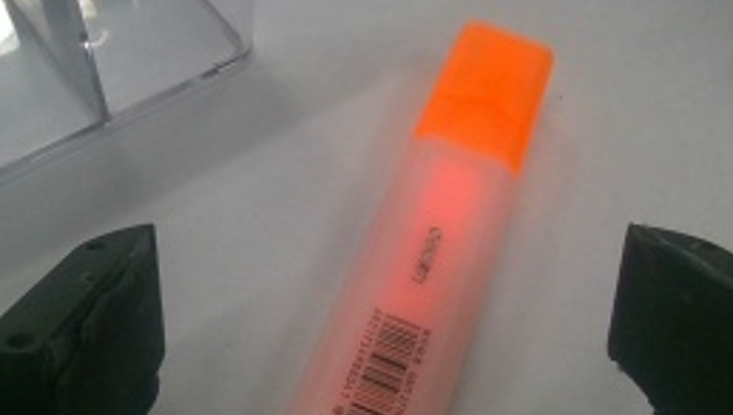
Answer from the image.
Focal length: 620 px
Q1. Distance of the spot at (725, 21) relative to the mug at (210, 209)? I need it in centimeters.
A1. I can't answer that: there isn't a mug in the photo.

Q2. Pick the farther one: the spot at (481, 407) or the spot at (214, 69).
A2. Probably the spot at (214, 69).

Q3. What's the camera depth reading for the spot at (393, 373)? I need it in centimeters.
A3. It's about 10.2 cm away.

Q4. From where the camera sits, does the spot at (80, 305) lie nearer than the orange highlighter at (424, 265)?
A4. Yes

